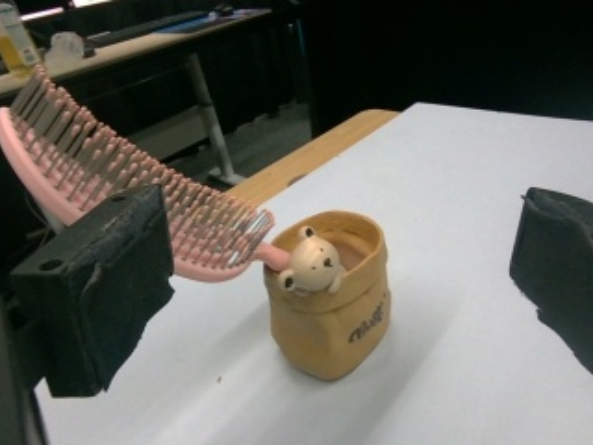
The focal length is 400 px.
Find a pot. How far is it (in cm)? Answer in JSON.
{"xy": [328, 295], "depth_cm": 21.9}
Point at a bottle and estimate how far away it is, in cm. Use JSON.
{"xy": [8, 38], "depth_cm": 96.9}
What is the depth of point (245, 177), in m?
1.952
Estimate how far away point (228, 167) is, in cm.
190.8
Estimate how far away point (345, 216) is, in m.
0.272
